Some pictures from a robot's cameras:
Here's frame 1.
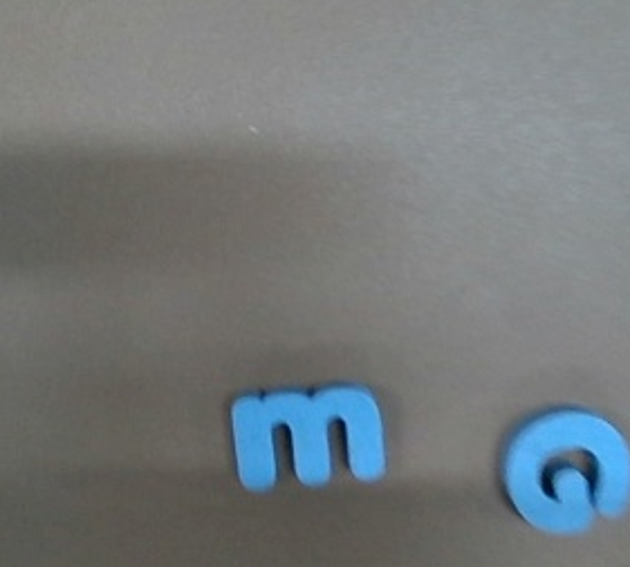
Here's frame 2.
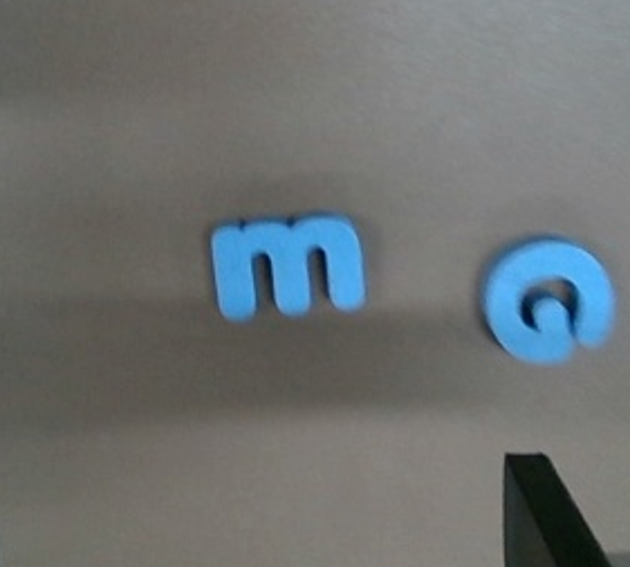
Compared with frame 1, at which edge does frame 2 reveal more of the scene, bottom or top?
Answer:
Bottom
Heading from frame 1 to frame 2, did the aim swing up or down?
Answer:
Down
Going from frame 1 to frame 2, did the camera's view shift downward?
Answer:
Yes
